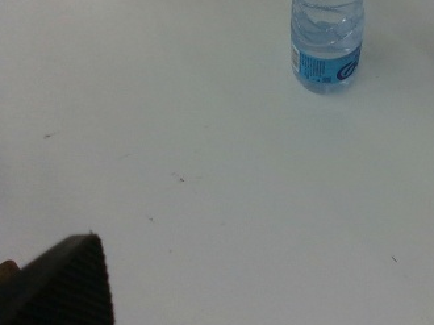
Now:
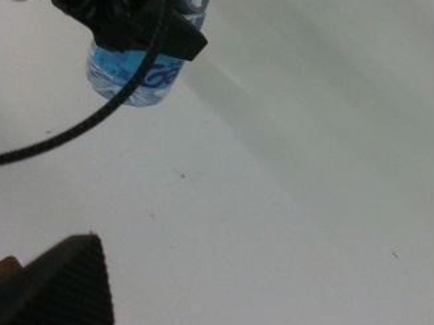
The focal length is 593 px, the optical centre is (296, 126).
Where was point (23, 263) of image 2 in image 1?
[21, 266]
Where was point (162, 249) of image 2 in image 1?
[161, 252]
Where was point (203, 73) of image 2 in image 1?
[199, 78]
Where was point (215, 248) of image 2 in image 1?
[213, 251]
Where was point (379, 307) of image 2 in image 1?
[378, 309]
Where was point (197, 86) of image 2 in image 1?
[194, 91]
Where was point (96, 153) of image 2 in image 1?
[95, 157]
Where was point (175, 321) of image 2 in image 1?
out of view
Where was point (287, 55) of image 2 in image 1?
[285, 58]
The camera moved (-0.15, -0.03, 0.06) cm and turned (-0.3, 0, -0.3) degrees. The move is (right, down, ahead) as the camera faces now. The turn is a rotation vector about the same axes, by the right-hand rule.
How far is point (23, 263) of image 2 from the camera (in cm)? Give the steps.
In image 1: (21, 266)
Lens distortion: small
Corrected for the turn = (21, 266) rotated by (0.3, 0, 0.3) degrees = (21, 261)
Shift in x = 21 − 23 = -2 px, too small to triangulate
Depth ≈ 47.4 cm
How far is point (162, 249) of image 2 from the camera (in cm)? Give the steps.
In image 1: (161, 252)
Lens distortion: small
Corrected for the turn = (161, 252) rotated by (0.3, 0, 0.3) degrees = (160, 248)
Shift in x = 160 − 162 = -2 px, too small to triangulate
Depth ≈ 48.4 cm
